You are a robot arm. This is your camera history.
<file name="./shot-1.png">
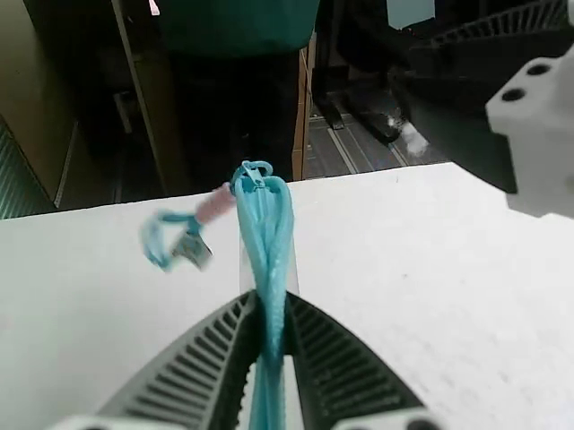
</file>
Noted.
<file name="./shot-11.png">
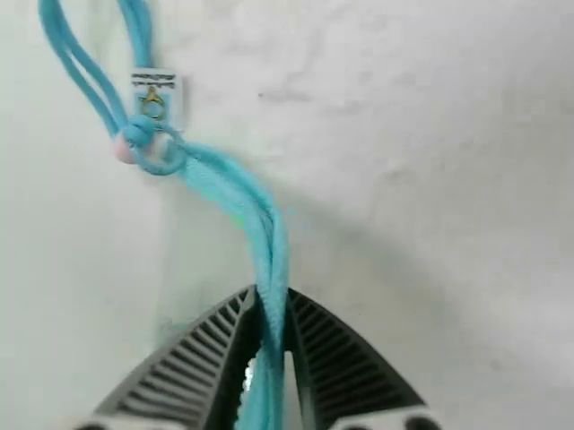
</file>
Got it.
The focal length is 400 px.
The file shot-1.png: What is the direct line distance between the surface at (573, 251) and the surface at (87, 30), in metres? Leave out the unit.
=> 1.97
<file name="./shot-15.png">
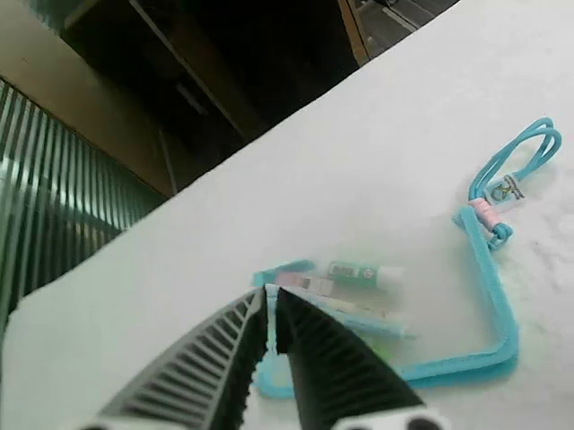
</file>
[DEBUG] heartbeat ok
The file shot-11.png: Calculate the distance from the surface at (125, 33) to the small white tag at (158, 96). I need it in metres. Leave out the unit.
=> 0.04
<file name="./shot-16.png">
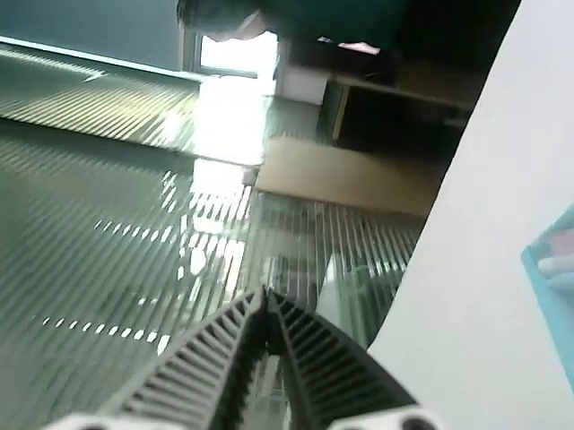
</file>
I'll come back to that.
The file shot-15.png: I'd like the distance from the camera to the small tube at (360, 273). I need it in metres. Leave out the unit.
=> 0.38
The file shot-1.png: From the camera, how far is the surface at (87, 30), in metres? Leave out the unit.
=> 1.78
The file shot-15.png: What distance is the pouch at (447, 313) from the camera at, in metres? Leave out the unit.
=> 0.32
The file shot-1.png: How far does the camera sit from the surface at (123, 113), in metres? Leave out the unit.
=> 2.01
